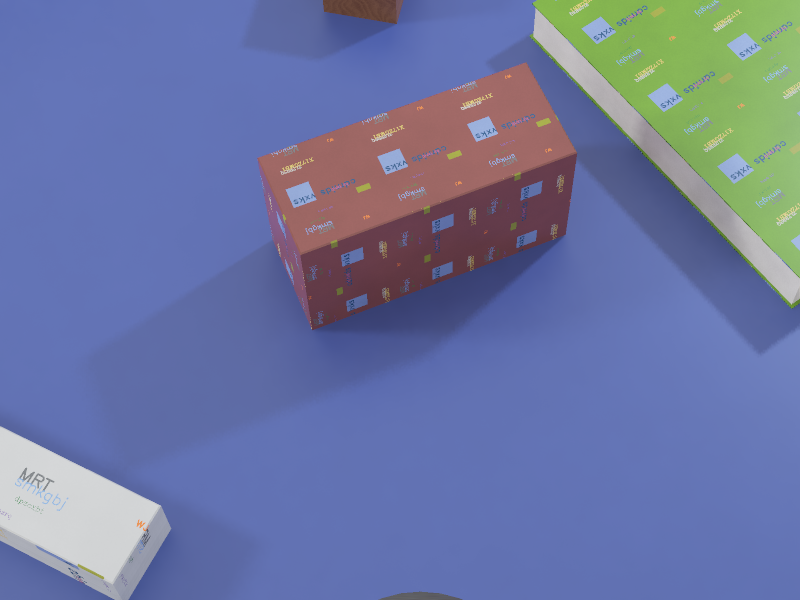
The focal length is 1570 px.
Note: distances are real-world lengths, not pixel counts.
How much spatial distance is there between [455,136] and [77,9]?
1.011 feet

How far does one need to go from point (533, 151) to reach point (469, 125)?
3.9 cm

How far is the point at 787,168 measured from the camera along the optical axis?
0.924 m

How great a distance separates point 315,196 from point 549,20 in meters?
0.220

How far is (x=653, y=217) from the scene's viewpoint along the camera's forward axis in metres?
0.949

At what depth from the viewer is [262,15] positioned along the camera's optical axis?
3.370 feet

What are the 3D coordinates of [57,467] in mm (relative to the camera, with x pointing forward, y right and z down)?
(842, -183, 90)

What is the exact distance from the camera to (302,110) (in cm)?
99.1

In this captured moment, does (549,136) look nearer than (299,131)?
Yes

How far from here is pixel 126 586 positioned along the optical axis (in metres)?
0.833

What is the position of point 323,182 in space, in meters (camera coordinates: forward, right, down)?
(0.859, -0.042, -0.064)

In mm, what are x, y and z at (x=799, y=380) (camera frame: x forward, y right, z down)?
(897, 228, 46)

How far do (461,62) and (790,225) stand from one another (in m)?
0.237

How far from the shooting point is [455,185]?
85.6 centimetres

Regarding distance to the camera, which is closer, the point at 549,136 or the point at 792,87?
the point at 549,136

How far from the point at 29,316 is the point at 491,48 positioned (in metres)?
0.336

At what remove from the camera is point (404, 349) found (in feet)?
2.991

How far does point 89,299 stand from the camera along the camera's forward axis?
93.2 cm

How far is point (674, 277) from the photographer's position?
0.930 m

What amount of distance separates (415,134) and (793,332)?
24.9 centimetres

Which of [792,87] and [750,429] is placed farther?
[792,87]
